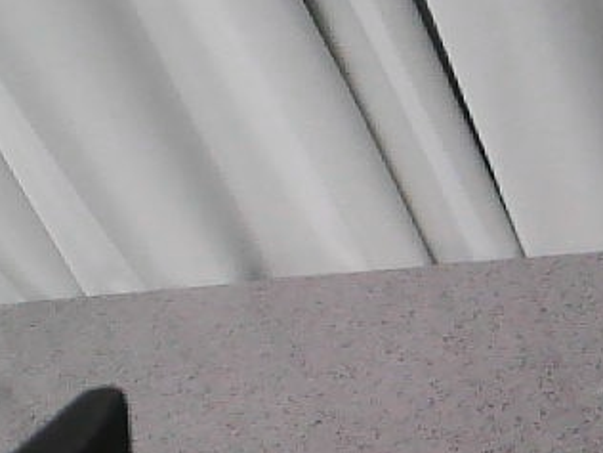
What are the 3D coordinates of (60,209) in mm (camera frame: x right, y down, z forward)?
(-210, -16, 843)

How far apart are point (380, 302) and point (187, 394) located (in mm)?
155

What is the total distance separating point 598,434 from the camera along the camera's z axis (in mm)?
494

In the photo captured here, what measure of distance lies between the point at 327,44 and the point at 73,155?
251mm

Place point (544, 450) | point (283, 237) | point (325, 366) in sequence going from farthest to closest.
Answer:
point (283, 237) → point (325, 366) → point (544, 450)

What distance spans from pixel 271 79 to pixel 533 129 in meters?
0.189

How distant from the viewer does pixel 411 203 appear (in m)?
0.693

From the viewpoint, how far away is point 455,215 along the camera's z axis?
0.670 m

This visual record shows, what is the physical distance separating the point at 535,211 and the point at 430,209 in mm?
84

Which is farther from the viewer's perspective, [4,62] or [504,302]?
[4,62]

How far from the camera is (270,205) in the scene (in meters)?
0.762

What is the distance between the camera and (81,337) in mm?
847

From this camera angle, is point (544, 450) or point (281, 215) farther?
point (281, 215)

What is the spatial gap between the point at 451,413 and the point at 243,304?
0.259 m

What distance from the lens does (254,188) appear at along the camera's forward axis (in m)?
0.761

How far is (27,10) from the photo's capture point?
2.332ft

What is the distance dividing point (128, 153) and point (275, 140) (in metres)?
0.136

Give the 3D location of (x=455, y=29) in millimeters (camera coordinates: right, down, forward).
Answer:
(96, -123, 572)

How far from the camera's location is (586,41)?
21.77 inches

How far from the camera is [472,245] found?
26.67 inches

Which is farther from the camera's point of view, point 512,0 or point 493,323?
point 493,323

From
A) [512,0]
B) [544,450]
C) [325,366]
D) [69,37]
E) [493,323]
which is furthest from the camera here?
[69,37]

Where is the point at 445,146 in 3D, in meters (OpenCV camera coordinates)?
(0.098, -0.055, 0.631)
